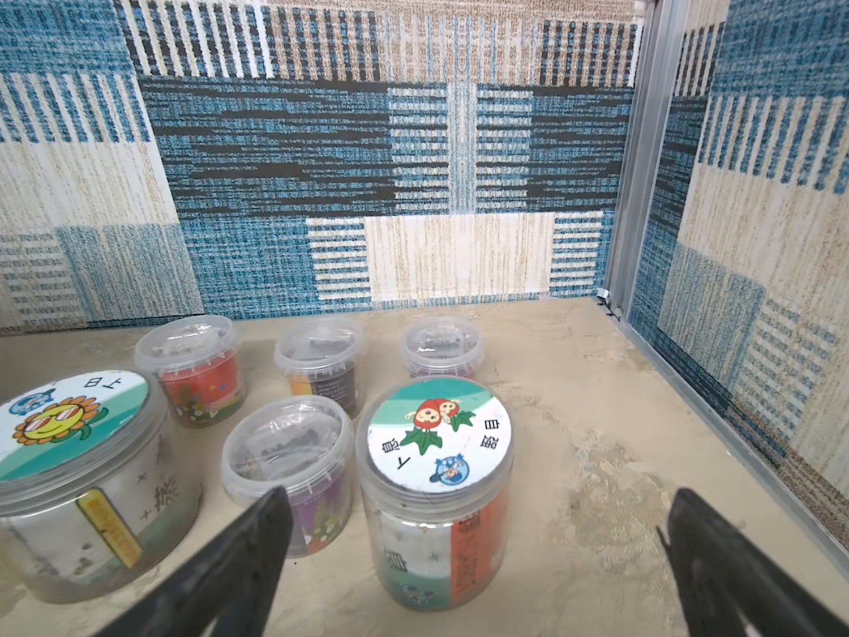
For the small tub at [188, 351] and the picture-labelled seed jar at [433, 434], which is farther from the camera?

the small tub

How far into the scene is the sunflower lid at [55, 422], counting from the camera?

19.7 cm

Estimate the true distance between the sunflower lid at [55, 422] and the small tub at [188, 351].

10.9 cm

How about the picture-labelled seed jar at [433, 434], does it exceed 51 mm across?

yes

